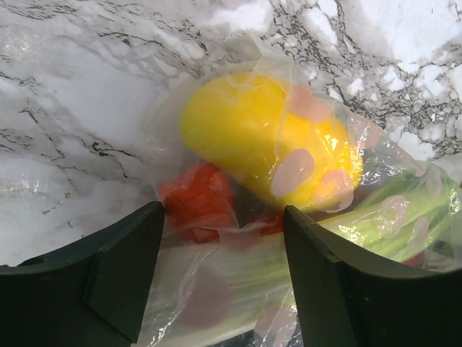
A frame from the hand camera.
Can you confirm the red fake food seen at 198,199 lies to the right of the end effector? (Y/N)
N

